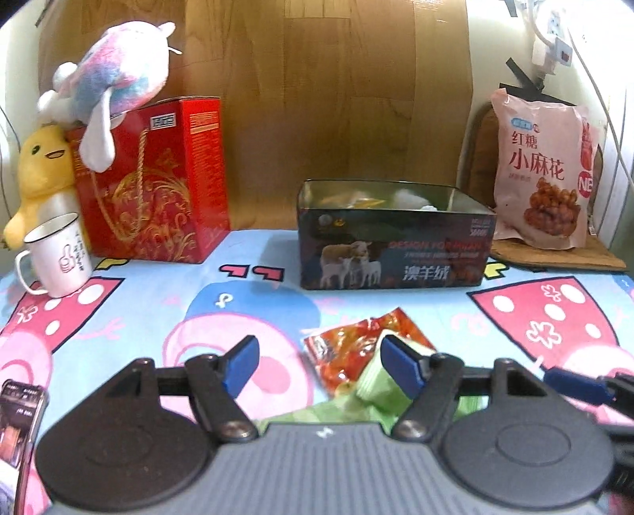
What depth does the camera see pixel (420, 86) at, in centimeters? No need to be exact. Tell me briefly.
The depth of pixel (420, 86) is 33cm.
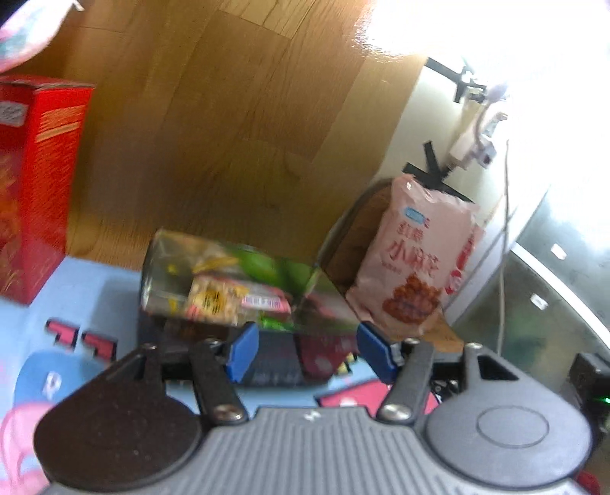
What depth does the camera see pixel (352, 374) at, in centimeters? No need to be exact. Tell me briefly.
The depth of pixel (352, 374) is 33cm.
